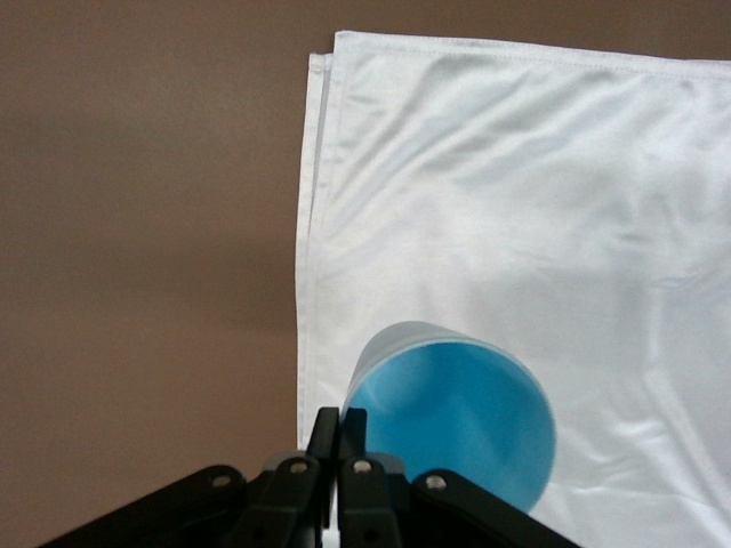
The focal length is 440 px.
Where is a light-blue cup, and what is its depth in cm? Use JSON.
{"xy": [450, 402], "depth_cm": 23.1}
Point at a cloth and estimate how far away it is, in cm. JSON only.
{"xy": [519, 196], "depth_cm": 32.7}
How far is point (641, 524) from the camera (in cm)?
40.1
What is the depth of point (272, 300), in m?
0.36
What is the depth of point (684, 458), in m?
0.38
